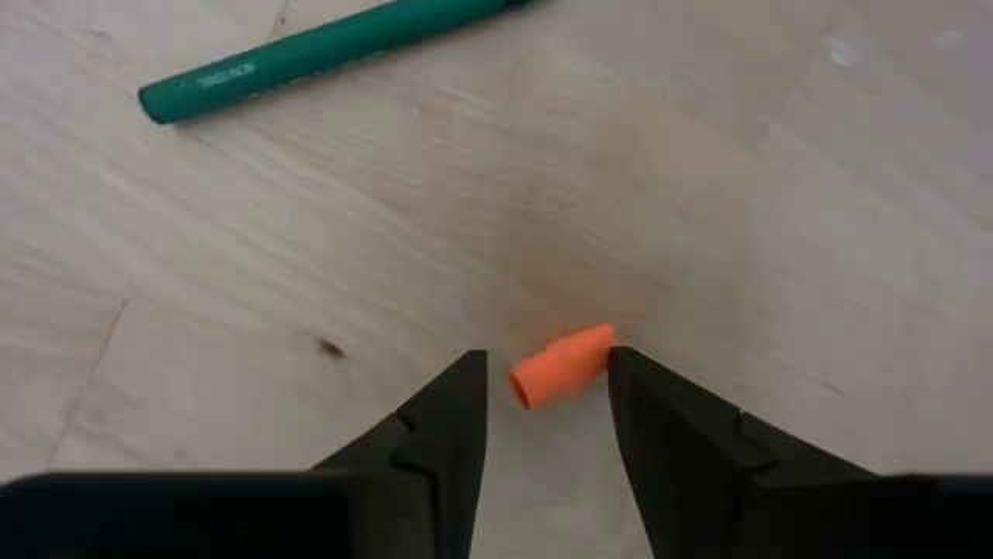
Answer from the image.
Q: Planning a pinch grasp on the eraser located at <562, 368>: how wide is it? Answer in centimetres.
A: 1.2
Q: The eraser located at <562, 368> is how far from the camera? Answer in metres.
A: 0.106
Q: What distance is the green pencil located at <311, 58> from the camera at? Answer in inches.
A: 3.9
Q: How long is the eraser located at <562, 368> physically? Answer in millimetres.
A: 22
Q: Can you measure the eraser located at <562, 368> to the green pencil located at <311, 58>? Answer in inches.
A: 3.2
